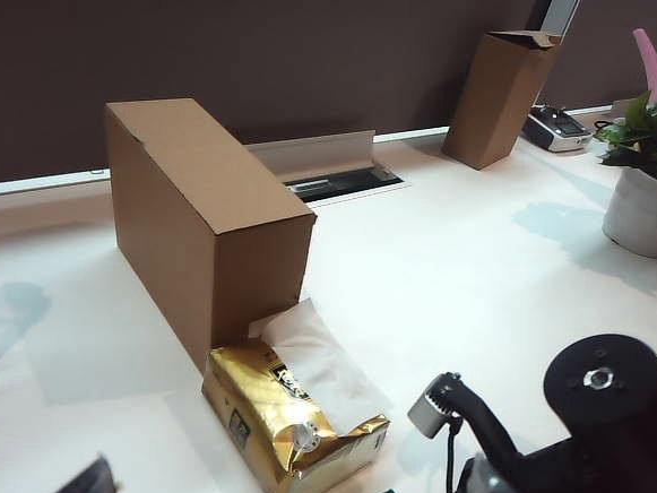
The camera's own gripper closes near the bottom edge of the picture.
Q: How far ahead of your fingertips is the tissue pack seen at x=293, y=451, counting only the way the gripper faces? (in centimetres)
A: 20.1 centimetres
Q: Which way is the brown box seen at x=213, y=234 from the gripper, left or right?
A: left
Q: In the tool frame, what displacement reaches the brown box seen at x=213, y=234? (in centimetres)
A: 8.6 centimetres to the left, 7.8 centimetres down, 27.7 centimetres forward
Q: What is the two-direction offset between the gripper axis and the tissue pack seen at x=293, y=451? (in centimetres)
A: 2.7 centimetres to the left, 21.7 centimetres down
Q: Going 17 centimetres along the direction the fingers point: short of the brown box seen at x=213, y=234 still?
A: yes
